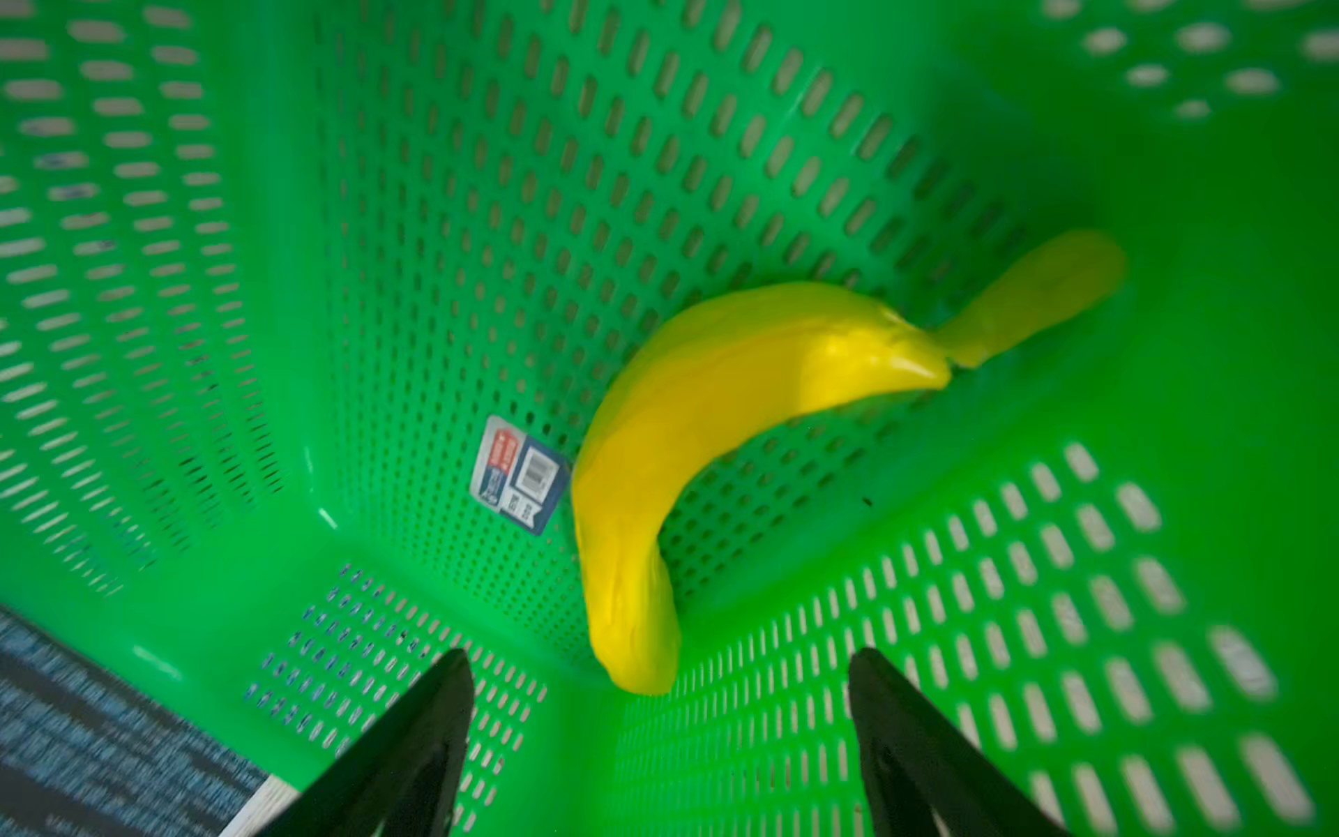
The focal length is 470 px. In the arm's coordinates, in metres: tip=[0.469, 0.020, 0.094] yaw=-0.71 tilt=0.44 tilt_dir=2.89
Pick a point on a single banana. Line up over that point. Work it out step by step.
Single banana: pixel (724, 405)
Spot straight below the gripper: (753, 450)
Offset right in the picture ≈ -0.006 m
Offset up in the picture ≈ 0.028 m
Picture right, in the arm's axes = (cos(yaw), sin(yaw)) = (cos(-0.71), sin(-0.71)) = (0.758, -0.652)
Picture up, in the arm's axes = (-sin(yaw), cos(yaw)) = (0.652, 0.758)
Move = offset right · picture right + offset up · picture up = -0.006 · (0.758, -0.652) + 0.028 · (0.652, 0.758) = (0.014, 0.025) m
Goal = tip + move = (0.469, 0.020) + (0.014, 0.025) = (0.483, 0.045) m
Length of the move = √(0.014² + 0.025²) = 0.029 m
Lined up already (within 0.02 m)? 0.029 ≥ 0.02, so no
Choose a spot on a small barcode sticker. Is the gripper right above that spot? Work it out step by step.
Small barcode sticker: pixel (518, 475)
Spot straight below the gripper: (753, 450)
Offset right in the picture ≈ -0.093 m
Offset up in the picture ≈ -0.039 m
Picture right, in the arm's axes = (cos(yaw), sin(yaw)) = (cos(-0.71), sin(-0.71)) = (0.758, -0.652)
Picture up, in the arm's axes = (-sin(yaw), cos(yaw)) = (0.652, 0.758)
Move = offset right · picture right + offset up · picture up = -0.093 · (0.758, -0.652) + (-0.039) · (0.652, 0.758) = (-0.096, 0.031) m
Goal = tip + move = (0.469, 0.020) + (-0.096, 0.031) = (0.373, 0.051) m
Length of the move = √((-0.096)² + 0.031²) = 0.101 m
Lined up (within 0.02 m)? 0.101 ≥ 0.02, so no
